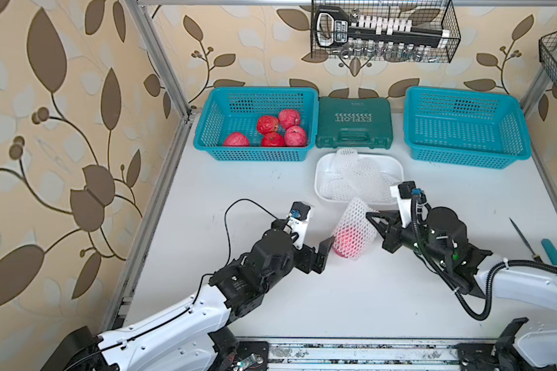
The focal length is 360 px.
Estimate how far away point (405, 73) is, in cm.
114.4
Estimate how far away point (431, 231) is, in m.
0.646
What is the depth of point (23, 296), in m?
0.629
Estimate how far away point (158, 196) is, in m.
1.072
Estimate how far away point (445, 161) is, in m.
1.062
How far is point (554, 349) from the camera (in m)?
0.561
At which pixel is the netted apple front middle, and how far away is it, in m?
(267, 124), 1.120 m
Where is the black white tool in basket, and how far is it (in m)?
(358, 35), 0.871 m
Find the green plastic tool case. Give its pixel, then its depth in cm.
(342, 122), 114.0 cm
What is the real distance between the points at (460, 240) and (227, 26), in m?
0.829
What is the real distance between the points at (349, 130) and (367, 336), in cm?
57.7
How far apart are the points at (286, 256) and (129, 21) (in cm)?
78.4
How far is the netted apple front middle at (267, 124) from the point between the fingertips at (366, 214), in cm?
47.0
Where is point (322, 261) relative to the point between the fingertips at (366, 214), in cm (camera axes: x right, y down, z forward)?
-10.0, 8.2, -8.8
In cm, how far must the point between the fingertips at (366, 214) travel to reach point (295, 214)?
19.7
